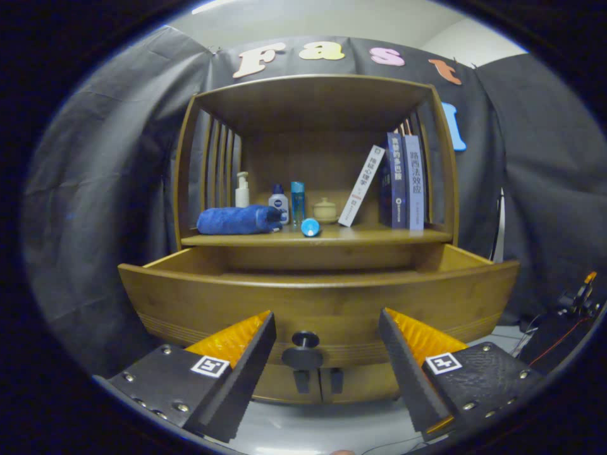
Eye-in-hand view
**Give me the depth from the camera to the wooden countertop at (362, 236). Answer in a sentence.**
The distance between the lens and the wooden countertop at (362, 236) is 36.5 cm.

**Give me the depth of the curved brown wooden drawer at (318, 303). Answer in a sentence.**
The distance between the lens and the curved brown wooden drawer at (318, 303) is 16.9 cm.

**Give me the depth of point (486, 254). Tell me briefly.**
The distance between the lens and point (486, 254) is 74.6 cm.

